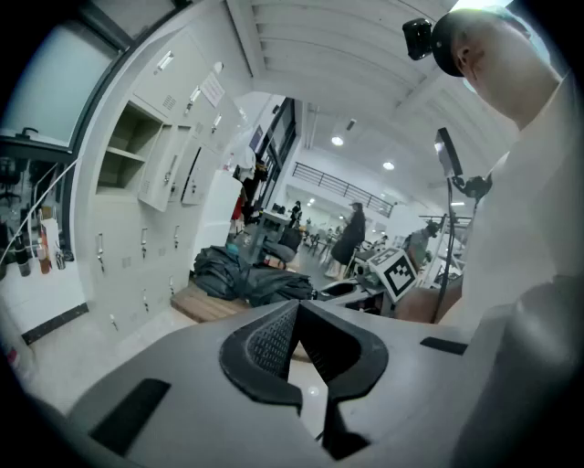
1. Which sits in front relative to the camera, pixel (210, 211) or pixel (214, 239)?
Pixel (210, 211).
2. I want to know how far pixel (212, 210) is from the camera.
About 1.204 m.
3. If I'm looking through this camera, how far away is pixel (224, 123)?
About 0.871 m.
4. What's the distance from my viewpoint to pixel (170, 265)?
About 0.876 m.
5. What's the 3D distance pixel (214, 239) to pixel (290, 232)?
About 1.170 m.
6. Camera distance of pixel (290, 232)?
About 2.230 m.
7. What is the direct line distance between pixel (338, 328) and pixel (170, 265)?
About 1.314 m.
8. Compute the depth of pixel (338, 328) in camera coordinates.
About 0.066 m.
